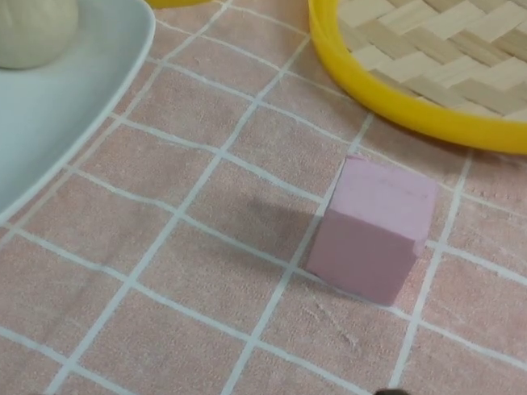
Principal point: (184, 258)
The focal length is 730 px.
**In cm, what is the displacement from the camera's optical center to the shallow yellow-rimmed woven disc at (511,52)? Use the axes x right, y up, z forward.**
(16.4, 10.4, 37.1)

